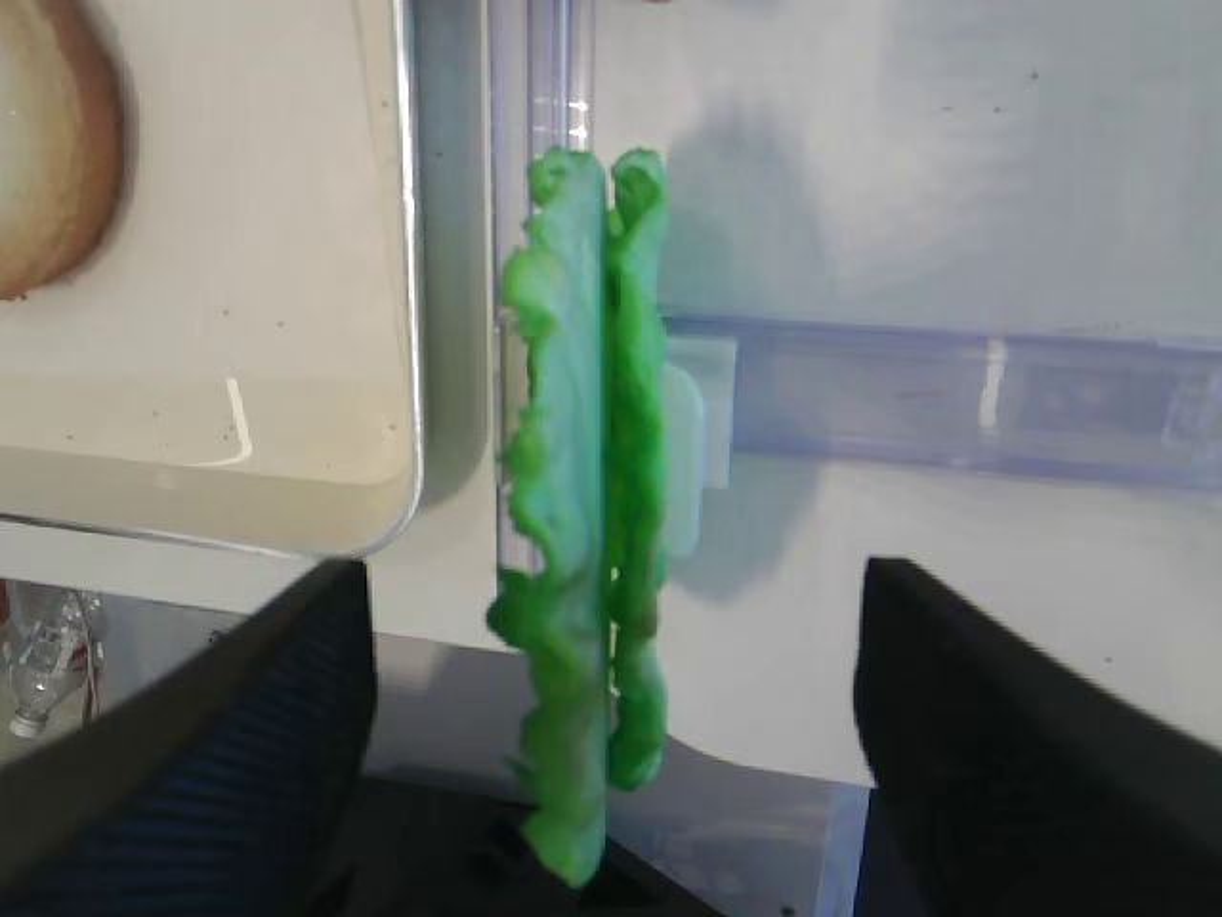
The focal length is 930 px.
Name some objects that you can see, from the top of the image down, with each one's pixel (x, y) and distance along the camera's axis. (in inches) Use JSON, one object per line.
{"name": "brown bread bun", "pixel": [62, 138], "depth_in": 8.8}
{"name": "white metal tray", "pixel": [235, 362], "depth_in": 9.9}
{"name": "green toy lettuce", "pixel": [585, 463], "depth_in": 4.7}
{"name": "clear plastic bottle", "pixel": [54, 660], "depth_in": 40.6}

